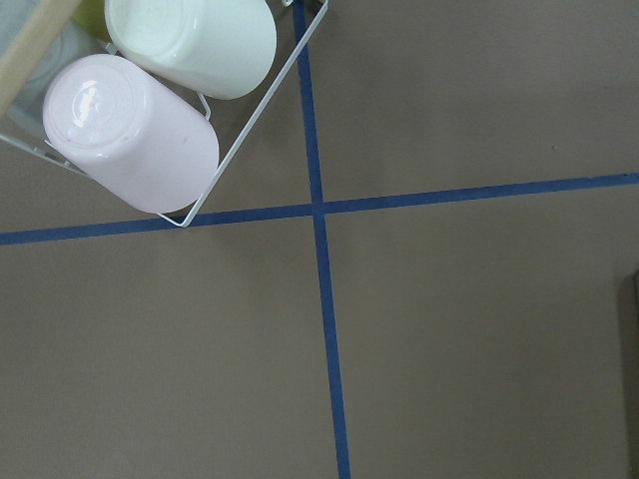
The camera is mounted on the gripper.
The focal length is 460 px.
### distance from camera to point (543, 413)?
0.385 m

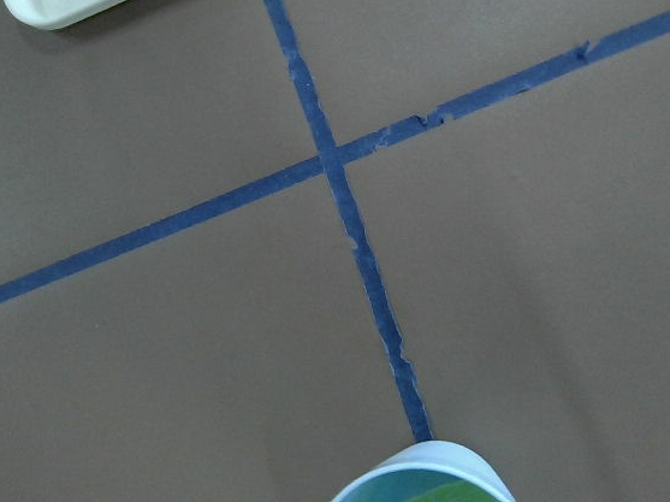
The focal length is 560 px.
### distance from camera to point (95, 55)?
0.323 m

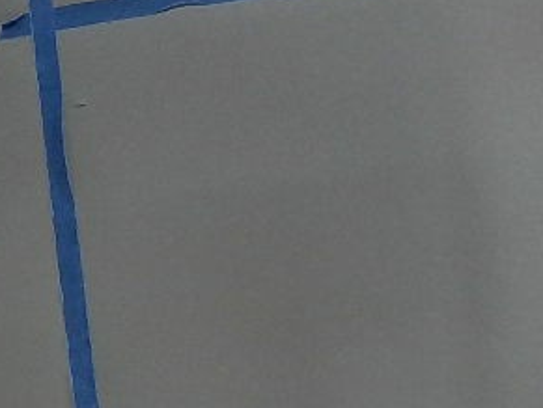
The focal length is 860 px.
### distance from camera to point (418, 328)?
0.344 m

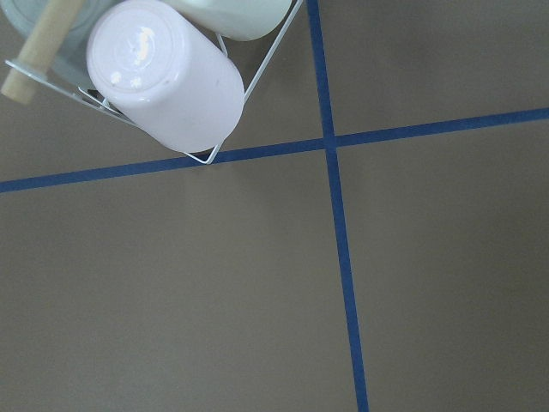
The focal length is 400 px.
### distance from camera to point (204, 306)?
0.370 m

